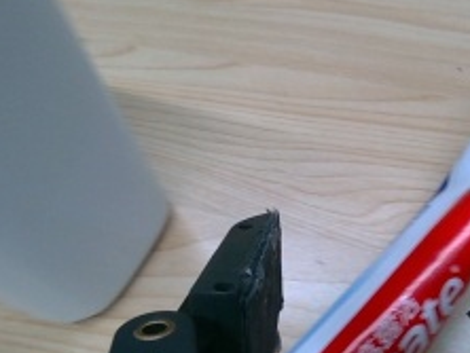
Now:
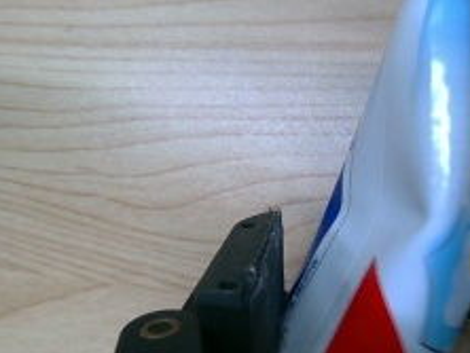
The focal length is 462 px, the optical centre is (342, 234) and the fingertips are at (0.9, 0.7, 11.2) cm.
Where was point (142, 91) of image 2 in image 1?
[319, 136]
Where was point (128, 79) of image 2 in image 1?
[310, 130]
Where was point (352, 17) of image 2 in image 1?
[465, 119]
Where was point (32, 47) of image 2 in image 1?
[256, 110]
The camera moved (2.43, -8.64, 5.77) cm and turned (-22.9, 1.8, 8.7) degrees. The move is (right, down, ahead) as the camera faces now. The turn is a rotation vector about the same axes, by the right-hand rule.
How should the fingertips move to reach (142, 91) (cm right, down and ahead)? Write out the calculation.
Match in image 1: (319, 136)
Lens distortion: small
With the camera's turn undone = (319, 136) rotated by (22.9, -1.8, -8.7) degrees = (265, -81)
Shift in y = -81 - 91 = -172 px
Pixels from centre = -81 - 234 = -315 px
Depth = (focal length · move down - pixels from centre · move ahead) / shift = (462 · (-8.64) - (-315) · 5.77) / (-172) = (-3991.68 - (-1817.55)) / (-172) = -2174.13 / (-172) = 12.6 cm
Right of the camera = (x - centre x) · depth / focal length = (142 - 342) · 12.6 / 462 = -5.5 cm
Down from the camera = (y - centre y) · depth / focal length = (91 - 234) · 12.6 / 462 = -3.9 cm
From the fingertips = (right, down, depth) - fingertips = (-5.5, -3.9, 12.6) - (0.9, 0.7, 11.2) = (-6.4, -4.6, 1.4) cm
Would the fingertips close on that exact spot? no
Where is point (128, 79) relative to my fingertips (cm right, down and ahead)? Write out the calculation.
Match in image 1: (310, 130)
Lens distortion: small
With the camera's turn undone = (310, 130) rotated by (22.9, -1.8, -8.7) degrees = (253, -87)
Shift in y = -87 - 79 = -166 px
Pixels from centre = -87 - 234 = -321 px
Depth = (focal length · move down - pixels from centre · move ahead) / shift = (462 · (-8.64) - (-321) · 5.77) / (-166) = (-3991.68 - (-1852.17)) / (-166) = -2139.51 / (-166) = 12.9 cm
Right of the camera = (x - centre x) · depth / focal length = (128 - 342) · 12.9 / 462 = -6.0 cm
Down from the camera = (y - centre y) · depth / focal length = (79 - 234) · 12.9 / 462 = -4.3 cm
From the fingertips = (right, down, depth) - fingertips = (-6.0, -4.3, 12.9) - (0.9, 0.7, 11.2) = (-6.9, -5.0, 1.7) cm
Would the fingertips close on that exact spot? no
